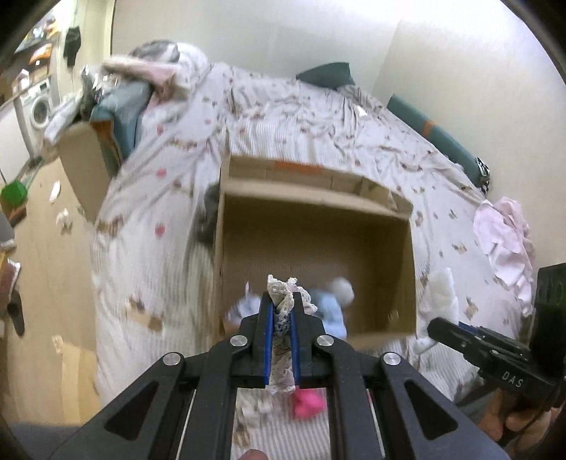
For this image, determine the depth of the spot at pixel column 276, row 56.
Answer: Approximately 112.8 cm
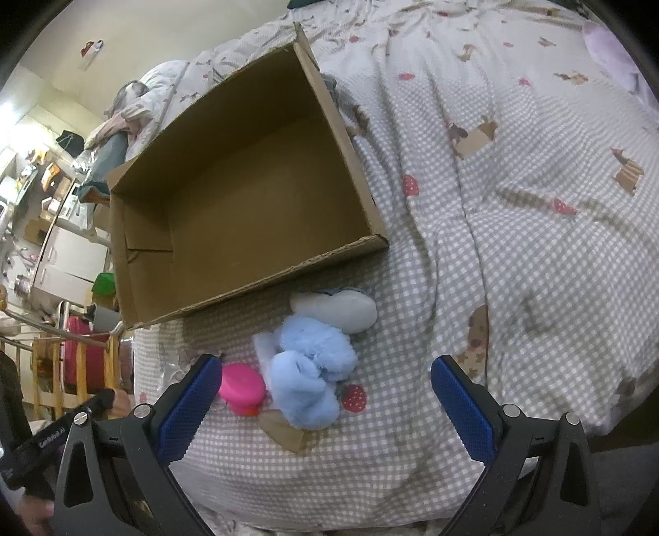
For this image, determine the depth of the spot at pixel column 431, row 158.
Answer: Approximately 21.4 cm
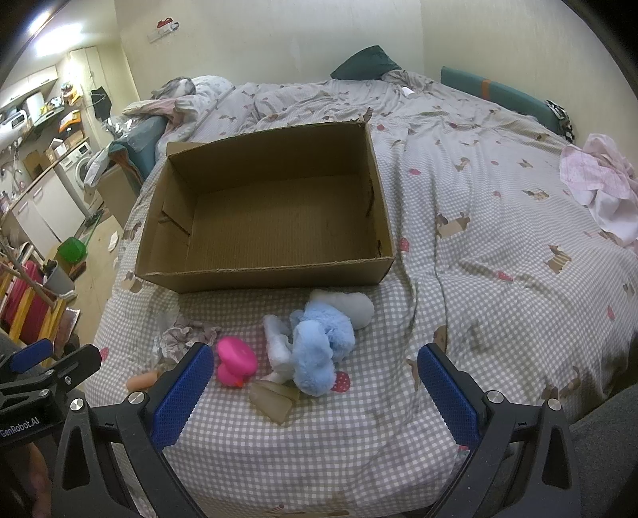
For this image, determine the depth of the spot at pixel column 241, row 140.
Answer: Approximately 27.4 cm
